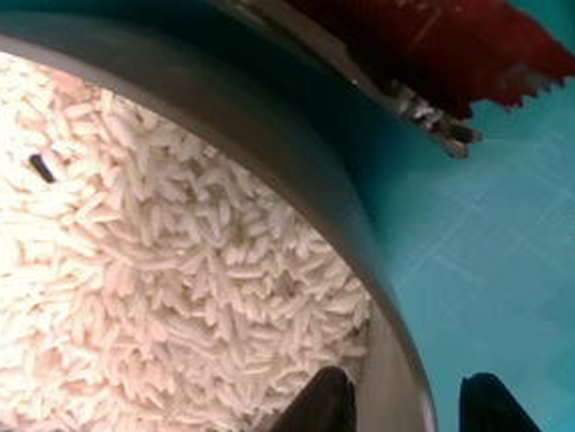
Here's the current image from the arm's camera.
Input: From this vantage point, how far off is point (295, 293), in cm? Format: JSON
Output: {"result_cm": 12.4}
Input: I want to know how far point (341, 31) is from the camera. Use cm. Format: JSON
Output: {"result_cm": 8.7}
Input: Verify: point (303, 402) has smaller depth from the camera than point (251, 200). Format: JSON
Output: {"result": true}
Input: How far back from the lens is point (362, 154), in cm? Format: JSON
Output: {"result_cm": 12.0}
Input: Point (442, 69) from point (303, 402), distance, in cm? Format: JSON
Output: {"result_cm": 4.6}
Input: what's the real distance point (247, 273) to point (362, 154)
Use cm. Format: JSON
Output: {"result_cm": 3.0}
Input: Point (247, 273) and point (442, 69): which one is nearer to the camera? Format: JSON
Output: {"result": "point (442, 69)"}
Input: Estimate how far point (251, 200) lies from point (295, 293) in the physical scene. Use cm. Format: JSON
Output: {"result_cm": 2.0}
